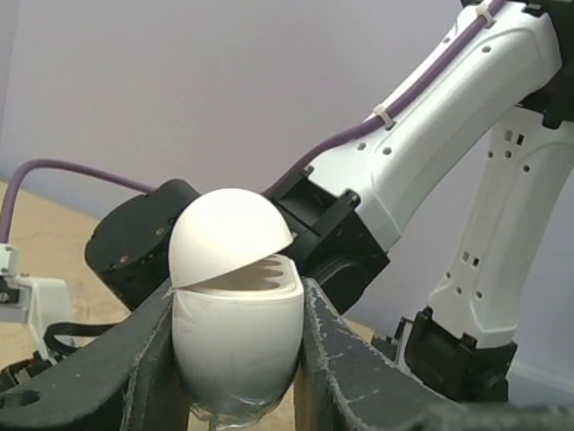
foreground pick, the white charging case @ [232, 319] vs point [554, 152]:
white charging case @ [232, 319]
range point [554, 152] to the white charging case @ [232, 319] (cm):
38.1
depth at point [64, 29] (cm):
88.9
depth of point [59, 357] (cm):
32.6
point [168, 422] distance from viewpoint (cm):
10.0
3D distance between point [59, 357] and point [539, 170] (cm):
35.9
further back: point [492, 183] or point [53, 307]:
point [492, 183]
